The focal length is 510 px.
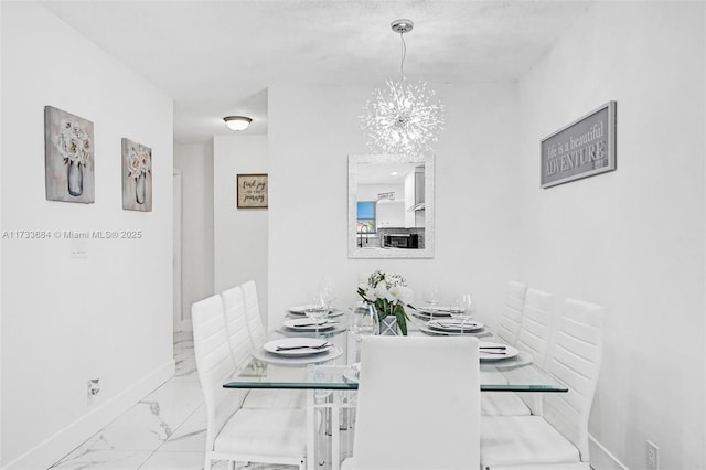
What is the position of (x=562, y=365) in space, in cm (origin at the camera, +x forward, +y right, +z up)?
(214, 88, -55)

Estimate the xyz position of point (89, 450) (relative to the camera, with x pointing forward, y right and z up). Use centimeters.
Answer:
(294, -152, -125)

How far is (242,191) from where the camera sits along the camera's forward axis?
20.8ft

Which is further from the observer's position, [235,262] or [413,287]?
[235,262]

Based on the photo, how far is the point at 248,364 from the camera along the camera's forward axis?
2.10 meters

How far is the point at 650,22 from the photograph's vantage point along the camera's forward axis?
2.25 metres

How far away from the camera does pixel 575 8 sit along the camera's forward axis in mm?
2766

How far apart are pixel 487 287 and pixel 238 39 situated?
2612 millimetres

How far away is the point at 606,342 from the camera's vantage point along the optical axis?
2664 mm

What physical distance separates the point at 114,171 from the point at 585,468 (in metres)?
3.25

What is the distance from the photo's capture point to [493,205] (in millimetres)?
4117

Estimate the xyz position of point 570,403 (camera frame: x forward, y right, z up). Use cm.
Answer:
(204, 87, -67)

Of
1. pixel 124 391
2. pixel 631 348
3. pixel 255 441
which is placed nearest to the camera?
pixel 255 441

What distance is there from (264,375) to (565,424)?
2103 mm

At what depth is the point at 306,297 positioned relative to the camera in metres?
4.13

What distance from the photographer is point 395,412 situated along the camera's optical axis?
63.0 inches

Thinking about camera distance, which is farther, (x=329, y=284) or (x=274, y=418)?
(x=329, y=284)

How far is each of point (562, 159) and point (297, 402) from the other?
84.9 inches

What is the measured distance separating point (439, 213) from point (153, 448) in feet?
8.58

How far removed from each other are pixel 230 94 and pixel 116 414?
2651mm

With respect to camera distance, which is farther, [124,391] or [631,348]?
[124,391]

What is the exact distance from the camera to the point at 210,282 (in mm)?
6539

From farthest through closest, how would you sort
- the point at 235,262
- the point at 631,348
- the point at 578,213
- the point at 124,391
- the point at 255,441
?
the point at 235,262 > the point at 124,391 > the point at 578,213 > the point at 631,348 > the point at 255,441
